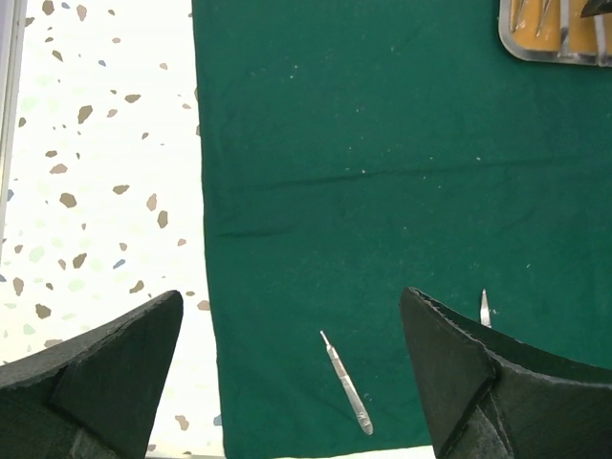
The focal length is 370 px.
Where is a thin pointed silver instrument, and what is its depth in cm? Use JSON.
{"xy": [356, 402], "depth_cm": 39.4}
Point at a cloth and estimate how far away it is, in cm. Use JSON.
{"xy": [387, 153], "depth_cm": 41.6}
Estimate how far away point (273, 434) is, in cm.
39.2
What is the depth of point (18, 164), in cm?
42.6
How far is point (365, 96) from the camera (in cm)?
42.2
